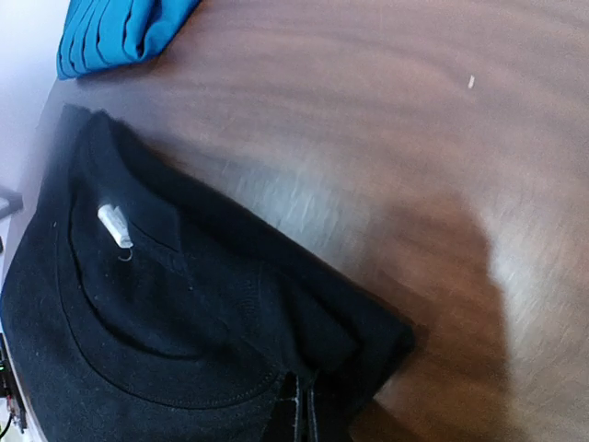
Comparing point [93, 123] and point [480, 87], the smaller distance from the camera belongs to point [480, 87].
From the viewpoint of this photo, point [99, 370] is 5.2 inches away.
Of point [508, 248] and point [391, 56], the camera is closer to point [508, 248].
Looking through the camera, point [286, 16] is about 5.4 inches away.
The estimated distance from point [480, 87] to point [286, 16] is 4.0 inches.
